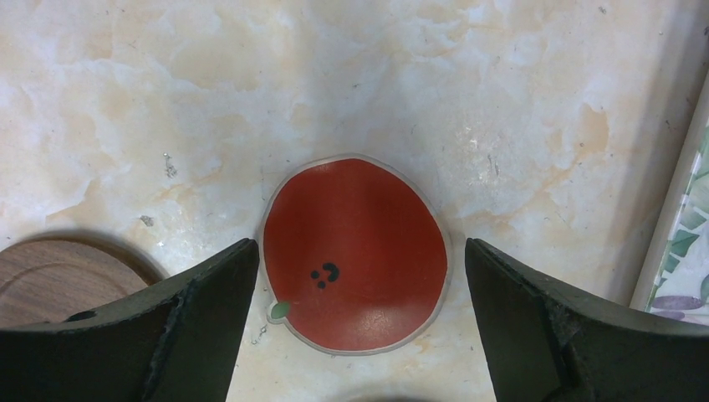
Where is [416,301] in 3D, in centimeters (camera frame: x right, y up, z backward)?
(2.5, -4.4, -15.8)

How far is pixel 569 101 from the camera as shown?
0.14m

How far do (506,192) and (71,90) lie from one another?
0.593 feet

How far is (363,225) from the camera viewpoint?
0.15 metres

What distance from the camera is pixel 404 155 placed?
0.15 metres

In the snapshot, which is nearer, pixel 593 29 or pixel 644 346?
pixel 644 346

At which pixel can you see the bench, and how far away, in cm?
(502,100), 14.5 cm

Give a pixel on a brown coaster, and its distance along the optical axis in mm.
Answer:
[49,275], 149 mm

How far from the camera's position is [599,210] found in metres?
0.15

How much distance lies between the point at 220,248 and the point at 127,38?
9.0 centimetres

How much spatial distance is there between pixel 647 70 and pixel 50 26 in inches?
9.27

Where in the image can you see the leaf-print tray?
(682,217)

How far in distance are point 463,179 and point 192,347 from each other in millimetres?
114

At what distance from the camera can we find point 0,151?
5.72 inches

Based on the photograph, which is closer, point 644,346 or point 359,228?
point 644,346

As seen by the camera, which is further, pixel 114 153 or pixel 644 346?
pixel 114 153

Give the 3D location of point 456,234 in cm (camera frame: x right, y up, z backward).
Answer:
(4.1, -1.4, -15.4)

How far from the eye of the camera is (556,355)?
0.263ft

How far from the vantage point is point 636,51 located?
0.467 ft

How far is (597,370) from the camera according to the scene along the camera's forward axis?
0.218 feet
